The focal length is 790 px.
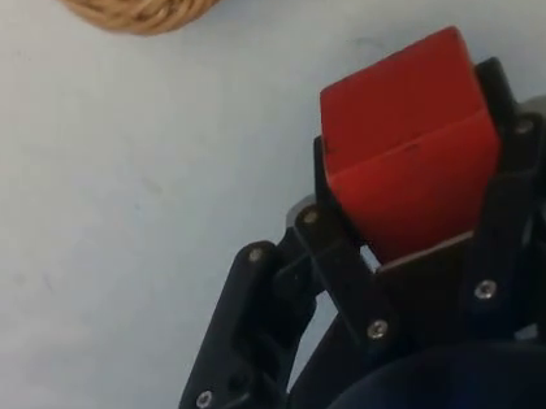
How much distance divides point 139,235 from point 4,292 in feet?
0.310

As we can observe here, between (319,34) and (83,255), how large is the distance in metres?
0.183

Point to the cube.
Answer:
(407,143)

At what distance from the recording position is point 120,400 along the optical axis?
513 millimetres

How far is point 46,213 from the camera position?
0.420m

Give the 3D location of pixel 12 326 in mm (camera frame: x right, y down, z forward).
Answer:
(-153, 72, 477)

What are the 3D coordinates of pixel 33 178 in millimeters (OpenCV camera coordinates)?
(-119, -13, 406)

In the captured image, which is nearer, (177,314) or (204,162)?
(204,162)

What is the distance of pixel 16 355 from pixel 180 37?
246mm

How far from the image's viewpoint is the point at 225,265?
43.2 centimetres

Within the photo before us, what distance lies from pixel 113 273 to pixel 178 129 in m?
0.106

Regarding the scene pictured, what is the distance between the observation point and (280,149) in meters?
0.381

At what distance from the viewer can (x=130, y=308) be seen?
0.459m

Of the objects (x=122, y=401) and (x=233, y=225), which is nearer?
(x=233, y=225)

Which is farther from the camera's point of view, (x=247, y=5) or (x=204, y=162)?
(x=204, y=162)

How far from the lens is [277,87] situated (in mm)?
361

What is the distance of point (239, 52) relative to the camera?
0.352 metres

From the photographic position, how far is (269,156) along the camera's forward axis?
1.262 feet
